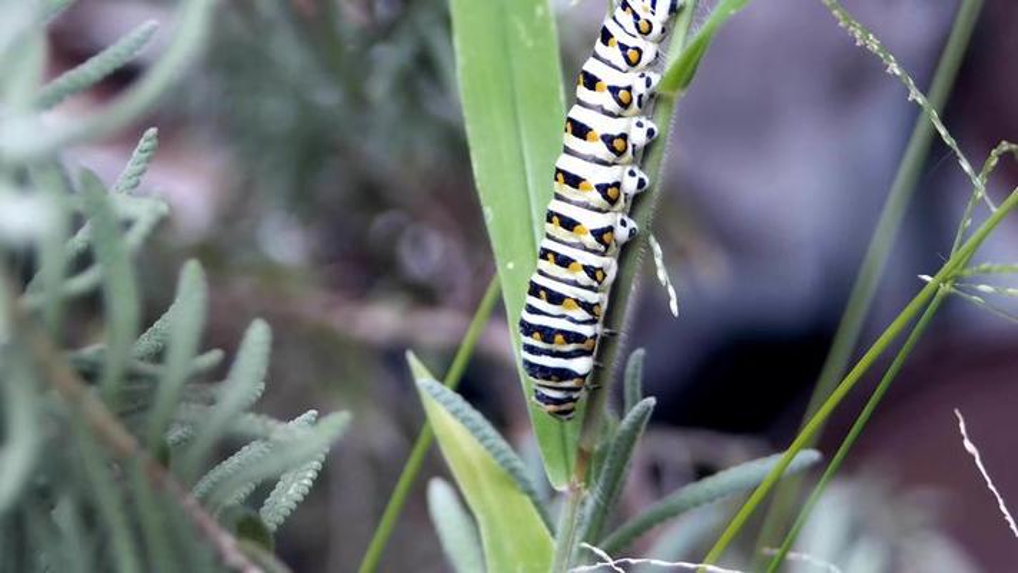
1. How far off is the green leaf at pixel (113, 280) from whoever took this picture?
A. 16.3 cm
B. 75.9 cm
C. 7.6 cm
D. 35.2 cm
A.
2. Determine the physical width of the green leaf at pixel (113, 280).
0.3 cm
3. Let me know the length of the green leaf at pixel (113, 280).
2.1 cm
